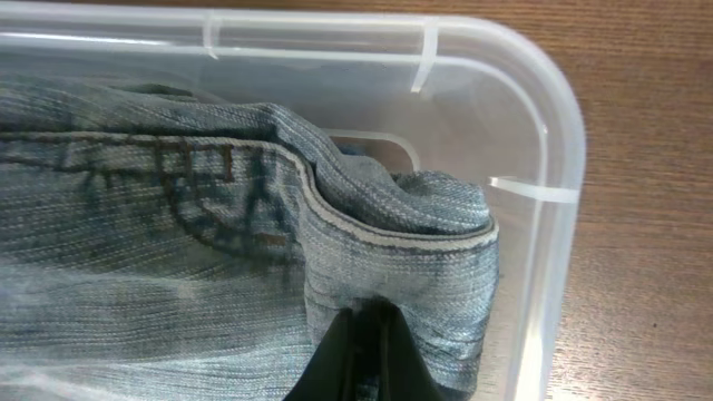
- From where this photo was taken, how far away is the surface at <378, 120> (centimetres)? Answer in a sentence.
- The surface at <378, 120> has a depth from the camera of 20.6 centimetres.
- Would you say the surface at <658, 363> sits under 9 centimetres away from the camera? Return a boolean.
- False
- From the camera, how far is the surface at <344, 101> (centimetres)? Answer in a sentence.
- In camera coordinates, the surface at <344, 101> has a depth of 20.5 centimetres.
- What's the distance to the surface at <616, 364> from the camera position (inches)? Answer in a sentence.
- The range from the camera to the surface at <616, 364> is 8.3 inches.
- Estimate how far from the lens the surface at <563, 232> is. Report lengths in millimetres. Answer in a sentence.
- The depth of the surface at <563, 232> is 204 millimetres.
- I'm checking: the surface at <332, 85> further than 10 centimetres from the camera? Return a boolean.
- True
